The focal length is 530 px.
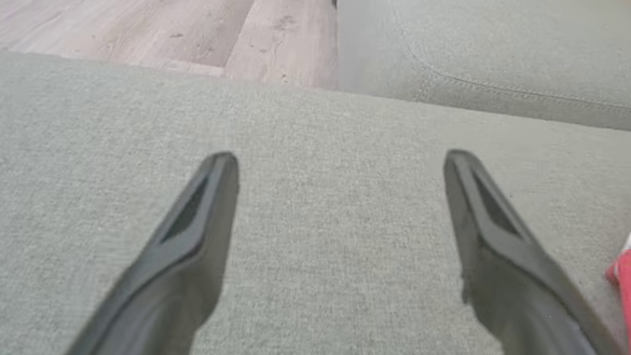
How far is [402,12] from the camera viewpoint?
0.717 metres

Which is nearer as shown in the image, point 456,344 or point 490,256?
point 490,256

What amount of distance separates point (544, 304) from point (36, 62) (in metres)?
0.402

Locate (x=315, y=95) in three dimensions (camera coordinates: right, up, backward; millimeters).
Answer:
(0, 63, -398)

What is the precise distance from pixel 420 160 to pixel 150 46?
43.13 inches

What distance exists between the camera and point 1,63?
376 millimetres

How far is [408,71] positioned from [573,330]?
0.561 meters

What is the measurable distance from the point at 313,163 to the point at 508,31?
1.482 ft

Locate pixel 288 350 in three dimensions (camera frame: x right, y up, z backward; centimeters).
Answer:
(-1.0, -6.4, -20.3)

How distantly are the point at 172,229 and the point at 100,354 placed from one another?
0.024m

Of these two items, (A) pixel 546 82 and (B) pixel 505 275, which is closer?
(B) pixel 505 275

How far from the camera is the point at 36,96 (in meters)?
0.336

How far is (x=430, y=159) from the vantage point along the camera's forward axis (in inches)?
12.92

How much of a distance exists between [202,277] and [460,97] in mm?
527

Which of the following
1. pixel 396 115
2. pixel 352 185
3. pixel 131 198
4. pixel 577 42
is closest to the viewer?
pixel 131 198

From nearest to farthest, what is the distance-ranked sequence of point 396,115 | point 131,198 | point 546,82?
point 131,198, point 396,115, point 546,82

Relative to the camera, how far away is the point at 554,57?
2.010 ft

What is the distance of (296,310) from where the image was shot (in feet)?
0.714

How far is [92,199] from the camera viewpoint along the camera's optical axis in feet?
0.842

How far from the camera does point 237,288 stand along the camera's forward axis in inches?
8.78

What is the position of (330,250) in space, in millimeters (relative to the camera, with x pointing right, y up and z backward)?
(7, -33, -247)

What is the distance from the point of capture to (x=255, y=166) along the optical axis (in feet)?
0.962

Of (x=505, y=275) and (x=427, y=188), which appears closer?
(x=505, y=275)
